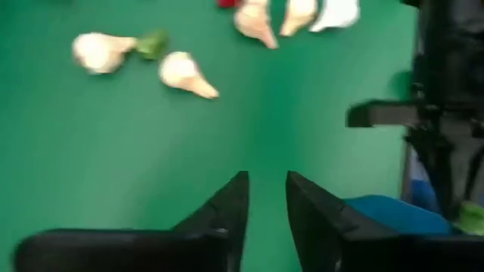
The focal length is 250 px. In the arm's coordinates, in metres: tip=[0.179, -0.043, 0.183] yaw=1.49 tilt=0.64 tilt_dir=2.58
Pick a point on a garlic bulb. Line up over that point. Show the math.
Garlic bulb: at (340, 11)
Where the gripper would land: (201, 186)
Offset right in the picture ≈ 0.194 m
Offset up in the picture ≈ 0.257 m
Picture right, in the arm's axes = (cos(yaw), sin(yaw)) = (cos(1.49), sin(1.49)) = (0.081, 0.997)
Picture up, in the arm's axes = (-sin(yaw), cos(yaw)) = (-0.997, 0.081)
Move = offset right × picture right + offset up × picture up = 0.194 × (0.081, 0.997) + 0.257 × (-0.997, 0.081) = (-0.241, 0.214) m
Target = tip + move = (0.179, -0.043) + (-0.241, 0.214) = (-0.062, 0.171) m
Length of the move = √((-0.241)² + 0.214²) = 0.322 m
Lined up to begin with (within 0.02 m)? 0.322 ≥ 0.02, so no
